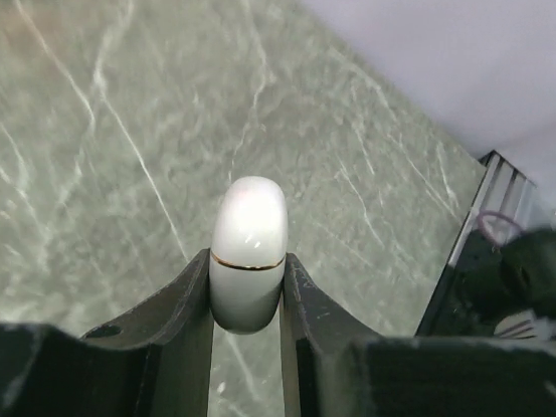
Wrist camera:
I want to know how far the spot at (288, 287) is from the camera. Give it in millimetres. Roughly 109 millimetres from the viewpoint.
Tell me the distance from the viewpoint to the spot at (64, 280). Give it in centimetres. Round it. About 31 centimetres.
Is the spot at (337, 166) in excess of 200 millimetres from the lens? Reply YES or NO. YES.
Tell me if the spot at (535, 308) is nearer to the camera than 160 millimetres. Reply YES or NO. NO.
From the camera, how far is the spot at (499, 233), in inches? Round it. 22 inches from the camera.
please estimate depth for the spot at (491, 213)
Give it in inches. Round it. It's 23 inches away.
